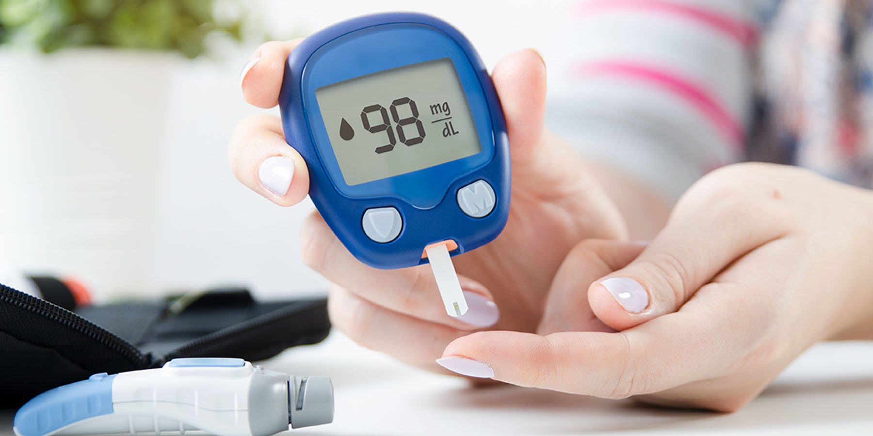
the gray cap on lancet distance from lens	34.4cm
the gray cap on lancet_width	1.5cm
